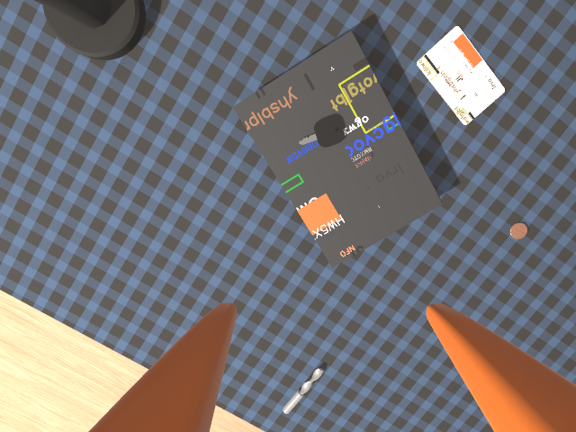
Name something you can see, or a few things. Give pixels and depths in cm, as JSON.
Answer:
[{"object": "book", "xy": [349, 172], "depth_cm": 38.0}, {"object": "key", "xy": [326, 132], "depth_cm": 36.8}, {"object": "card", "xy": [461, 76], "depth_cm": 38.4}, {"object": "coin", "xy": [518, 230], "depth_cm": 42.0}]

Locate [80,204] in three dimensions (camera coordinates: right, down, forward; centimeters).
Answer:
(-22.8, -1.2, 40.6)

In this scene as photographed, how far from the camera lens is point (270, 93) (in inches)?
14.23

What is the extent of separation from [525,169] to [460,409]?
0.309m

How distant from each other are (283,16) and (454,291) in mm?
358

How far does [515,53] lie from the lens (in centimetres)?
38.1

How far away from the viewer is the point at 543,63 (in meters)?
0.384

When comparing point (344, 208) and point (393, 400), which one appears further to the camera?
point (393, 400)

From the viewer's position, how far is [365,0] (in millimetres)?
367

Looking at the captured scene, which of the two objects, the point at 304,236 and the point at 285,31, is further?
the point at 304,236

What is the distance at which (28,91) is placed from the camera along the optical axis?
1.244ft

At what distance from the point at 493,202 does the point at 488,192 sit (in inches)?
0.53

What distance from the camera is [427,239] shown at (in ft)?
1.387

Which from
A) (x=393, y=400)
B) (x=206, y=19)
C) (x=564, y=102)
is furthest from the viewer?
(x=393, y=400)

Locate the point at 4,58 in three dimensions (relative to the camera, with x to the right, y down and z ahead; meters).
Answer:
(-0.286, -0.159, 0.372)

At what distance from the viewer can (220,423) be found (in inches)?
61.26

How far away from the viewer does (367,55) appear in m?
0.378

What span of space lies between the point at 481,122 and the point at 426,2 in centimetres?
13.6
